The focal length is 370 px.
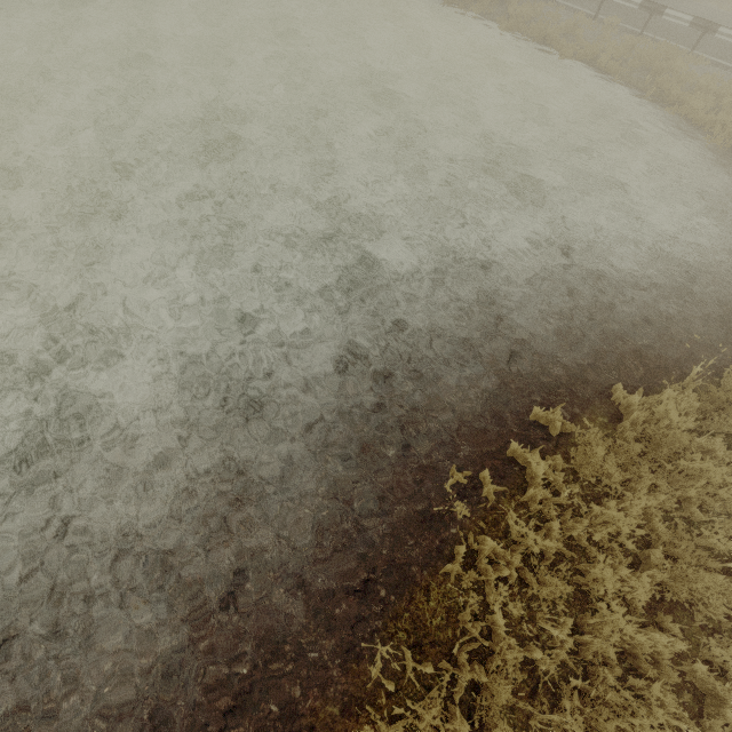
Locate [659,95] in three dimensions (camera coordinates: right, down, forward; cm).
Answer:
(966, -891, 1205)

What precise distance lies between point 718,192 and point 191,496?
13.6m

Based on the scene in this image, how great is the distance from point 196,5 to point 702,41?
19520 millimetres

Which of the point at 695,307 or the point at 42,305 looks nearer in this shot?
the point at 42,305

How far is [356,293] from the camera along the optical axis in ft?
21.5

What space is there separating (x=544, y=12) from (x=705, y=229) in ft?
43.9

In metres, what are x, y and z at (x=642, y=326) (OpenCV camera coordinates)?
(4.98, -0.71, 6.60)

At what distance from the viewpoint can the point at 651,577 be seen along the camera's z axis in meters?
4.21

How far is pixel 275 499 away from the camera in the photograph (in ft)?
15.0

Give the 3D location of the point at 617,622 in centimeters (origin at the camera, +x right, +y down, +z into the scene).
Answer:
(254, 260, 371)

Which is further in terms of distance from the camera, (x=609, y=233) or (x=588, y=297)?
(x=609, y=233)

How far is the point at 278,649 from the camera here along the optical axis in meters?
3.76

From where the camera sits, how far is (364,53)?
1282 centimetres

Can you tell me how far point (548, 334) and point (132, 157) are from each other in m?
9.82

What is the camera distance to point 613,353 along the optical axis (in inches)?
244

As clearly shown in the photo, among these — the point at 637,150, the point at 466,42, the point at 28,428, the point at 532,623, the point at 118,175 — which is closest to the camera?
the point at 532,623

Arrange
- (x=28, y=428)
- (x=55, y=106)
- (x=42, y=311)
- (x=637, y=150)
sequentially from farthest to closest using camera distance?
(x=637, y=150) > (x=55, y=106) > (x=42, y=311) > (x=28, y=428)

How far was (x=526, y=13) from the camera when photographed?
1403cm

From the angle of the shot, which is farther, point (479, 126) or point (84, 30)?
point (84, 30)

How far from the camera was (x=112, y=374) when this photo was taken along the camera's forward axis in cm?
540

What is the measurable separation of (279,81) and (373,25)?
21.1 ft

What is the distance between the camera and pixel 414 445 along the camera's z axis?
505 centimetres

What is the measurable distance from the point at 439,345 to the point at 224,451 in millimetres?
3609
